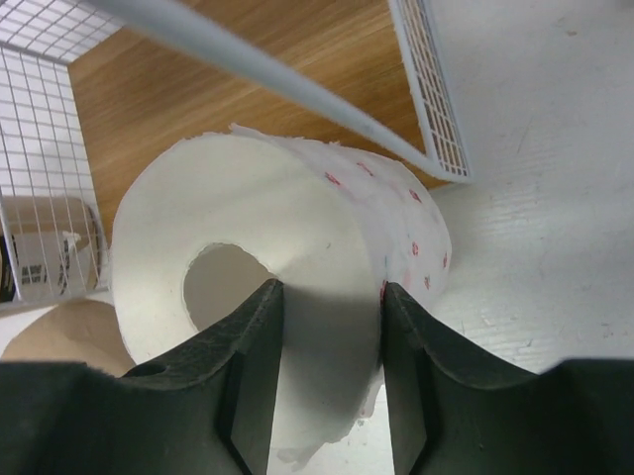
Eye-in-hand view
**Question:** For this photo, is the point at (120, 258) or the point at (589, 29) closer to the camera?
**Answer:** point at (120, 258)

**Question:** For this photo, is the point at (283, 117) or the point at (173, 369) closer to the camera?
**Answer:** point at (173, 369)

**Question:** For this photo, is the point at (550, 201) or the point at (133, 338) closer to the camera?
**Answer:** point at (133, 338)

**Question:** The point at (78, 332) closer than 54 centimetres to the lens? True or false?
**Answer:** true

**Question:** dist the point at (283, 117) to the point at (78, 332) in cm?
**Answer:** 20.6

